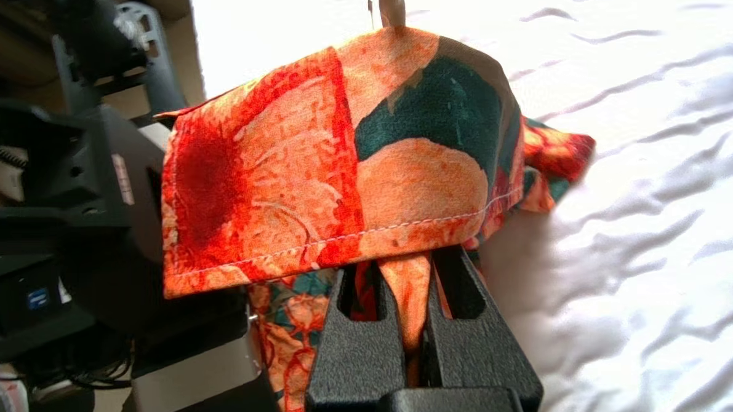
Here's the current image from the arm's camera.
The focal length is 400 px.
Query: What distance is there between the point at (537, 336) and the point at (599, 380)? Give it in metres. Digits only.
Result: 0.069
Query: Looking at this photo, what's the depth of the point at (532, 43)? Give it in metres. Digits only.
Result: 0.474
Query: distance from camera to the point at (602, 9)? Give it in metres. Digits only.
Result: 0.466
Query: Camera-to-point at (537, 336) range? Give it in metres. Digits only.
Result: 0.410
